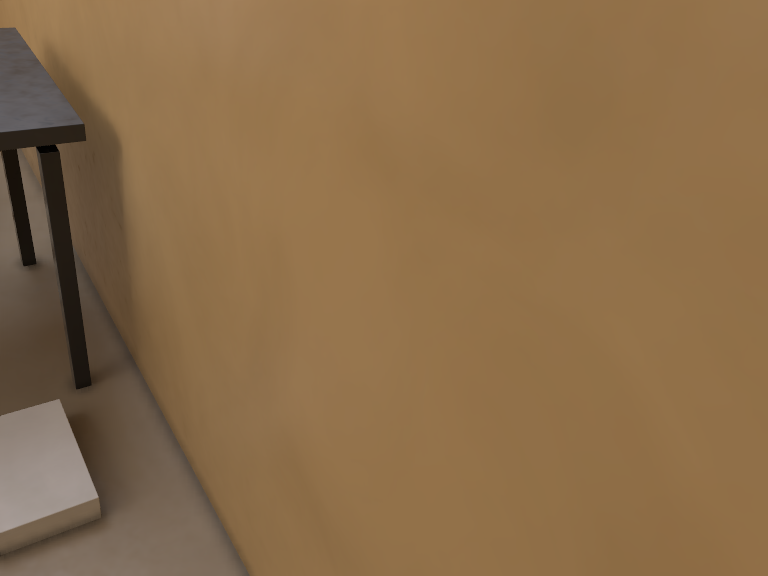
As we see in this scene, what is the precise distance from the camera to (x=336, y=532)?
1072 mm

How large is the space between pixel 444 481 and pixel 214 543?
0.974 m

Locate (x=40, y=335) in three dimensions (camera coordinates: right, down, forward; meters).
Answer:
(-0.987, 0.136, 2.061)

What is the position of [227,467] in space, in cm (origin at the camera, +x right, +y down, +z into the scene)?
(-32.3, 37.1, 148.2)

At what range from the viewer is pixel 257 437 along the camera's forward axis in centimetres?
127.9

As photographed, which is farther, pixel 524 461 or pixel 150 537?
pixel 150 537

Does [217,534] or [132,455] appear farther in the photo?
[132,455]

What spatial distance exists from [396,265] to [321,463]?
0.422m

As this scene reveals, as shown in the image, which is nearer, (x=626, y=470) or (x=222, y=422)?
(x=626, y=470)

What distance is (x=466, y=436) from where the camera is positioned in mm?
729

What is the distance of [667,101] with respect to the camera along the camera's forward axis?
45.6cm

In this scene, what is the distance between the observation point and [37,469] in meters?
1.595

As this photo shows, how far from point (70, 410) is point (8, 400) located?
16.2 cm

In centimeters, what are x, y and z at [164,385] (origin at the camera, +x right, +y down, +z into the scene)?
(-54.7, 24.3, 178.8)

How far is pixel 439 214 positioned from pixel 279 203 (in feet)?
1.172

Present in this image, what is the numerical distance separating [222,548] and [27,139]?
3.154 ft

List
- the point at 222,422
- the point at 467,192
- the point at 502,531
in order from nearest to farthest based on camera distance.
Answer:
the point at 467,192 < the point at 502,531 < the point at 222,422

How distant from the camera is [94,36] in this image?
62.69 inches

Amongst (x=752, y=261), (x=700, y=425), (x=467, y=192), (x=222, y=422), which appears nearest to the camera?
(x=752, y=261)

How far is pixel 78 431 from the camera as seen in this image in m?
1.789

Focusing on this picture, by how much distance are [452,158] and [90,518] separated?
132.4 centimetres

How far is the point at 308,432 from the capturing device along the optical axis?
3.528 ft

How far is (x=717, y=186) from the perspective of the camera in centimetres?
44.0
